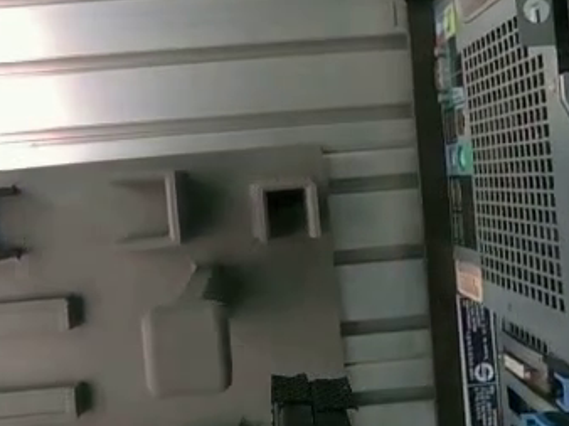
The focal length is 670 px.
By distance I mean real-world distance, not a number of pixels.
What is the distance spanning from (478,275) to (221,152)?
14.8 cm

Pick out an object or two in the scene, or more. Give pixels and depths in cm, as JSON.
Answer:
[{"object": "grey tray", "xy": [69, 246], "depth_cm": 36.4}]

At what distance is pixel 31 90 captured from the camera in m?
0.366

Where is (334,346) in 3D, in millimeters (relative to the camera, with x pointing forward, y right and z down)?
(376, 27, 72)

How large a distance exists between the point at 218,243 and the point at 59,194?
0.298ft

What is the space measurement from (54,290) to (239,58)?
0.537ft

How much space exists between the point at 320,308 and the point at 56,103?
0.612ft

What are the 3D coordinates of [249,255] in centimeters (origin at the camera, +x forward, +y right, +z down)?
(37.0, -1.9, 2.3)

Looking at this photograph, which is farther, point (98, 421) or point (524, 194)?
point (98, 421)

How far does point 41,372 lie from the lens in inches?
14.42

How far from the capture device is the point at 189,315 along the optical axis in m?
0.231

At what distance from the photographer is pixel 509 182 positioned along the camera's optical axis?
0.919 ft

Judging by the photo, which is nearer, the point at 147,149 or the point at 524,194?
the point at 524,194

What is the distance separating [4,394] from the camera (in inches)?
14.07

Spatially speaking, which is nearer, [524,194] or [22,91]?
[524,194]

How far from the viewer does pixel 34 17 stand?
364 mm

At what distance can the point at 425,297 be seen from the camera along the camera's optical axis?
1.252 ft

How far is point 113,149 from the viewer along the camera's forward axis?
1.213 feet
